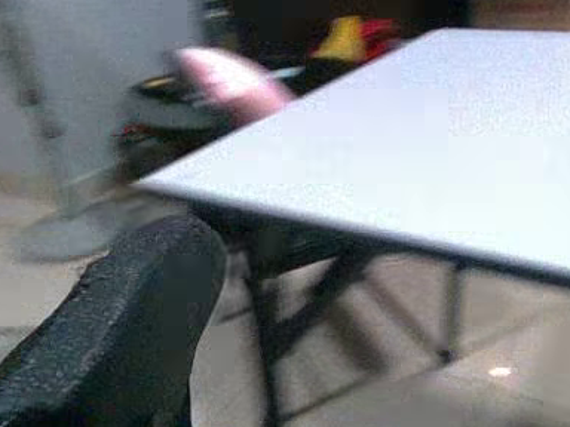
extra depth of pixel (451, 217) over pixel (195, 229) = 324mm.
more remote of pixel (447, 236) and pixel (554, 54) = Pixel (554, 54).
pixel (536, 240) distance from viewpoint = 375mm.
